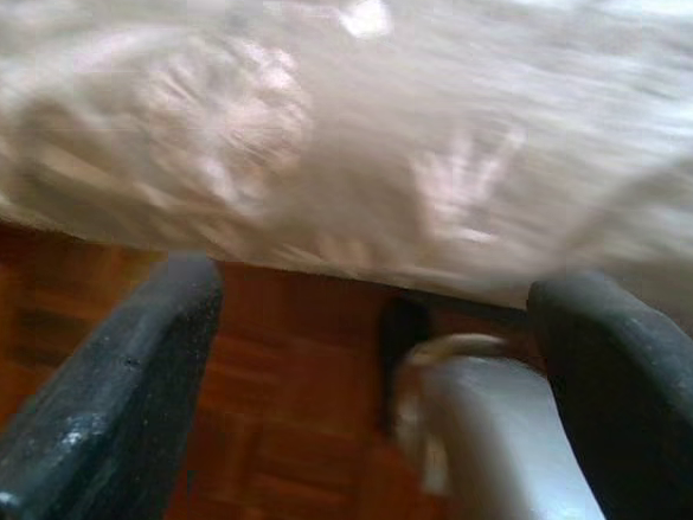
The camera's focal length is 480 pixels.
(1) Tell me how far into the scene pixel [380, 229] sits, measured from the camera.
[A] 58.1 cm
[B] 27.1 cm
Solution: [B] 27.1 cm
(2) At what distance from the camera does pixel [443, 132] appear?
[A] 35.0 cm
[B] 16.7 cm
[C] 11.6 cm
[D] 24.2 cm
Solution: [D] 24.2 cm
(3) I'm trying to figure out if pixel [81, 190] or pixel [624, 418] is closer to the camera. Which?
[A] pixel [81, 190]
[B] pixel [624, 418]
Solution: [B] pixel [624, 418]
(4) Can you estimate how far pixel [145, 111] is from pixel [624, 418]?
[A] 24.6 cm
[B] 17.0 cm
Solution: [A] 24.6 cm
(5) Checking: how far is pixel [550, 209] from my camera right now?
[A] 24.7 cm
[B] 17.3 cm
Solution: [A] 24.7 cm
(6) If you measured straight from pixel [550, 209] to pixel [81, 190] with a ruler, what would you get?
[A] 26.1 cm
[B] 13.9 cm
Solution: [A] 26.1 cm
